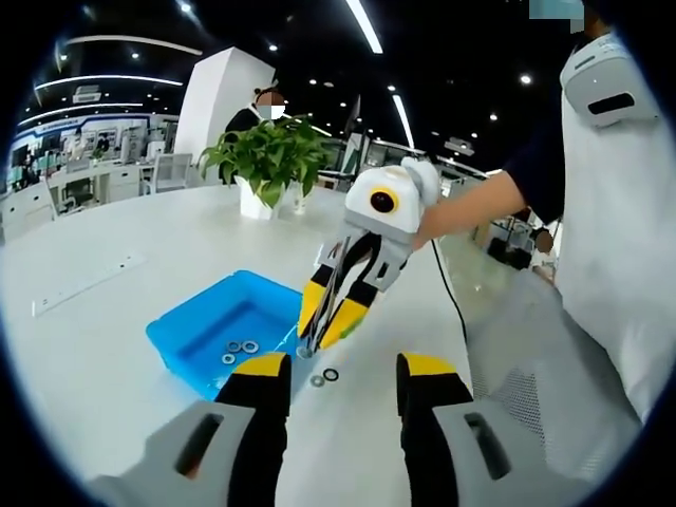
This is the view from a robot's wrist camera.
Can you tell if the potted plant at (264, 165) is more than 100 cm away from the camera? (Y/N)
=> N
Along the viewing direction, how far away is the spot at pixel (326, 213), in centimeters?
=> Approx. 92.7 cm
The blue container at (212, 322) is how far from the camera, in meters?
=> Approx. 0.232 m
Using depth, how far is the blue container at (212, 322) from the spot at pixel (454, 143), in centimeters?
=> Approx. 587.3 cm
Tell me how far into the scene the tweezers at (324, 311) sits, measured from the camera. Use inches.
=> Approx. 7.3 in
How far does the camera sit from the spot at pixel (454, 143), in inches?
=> Approx. 176.7 in
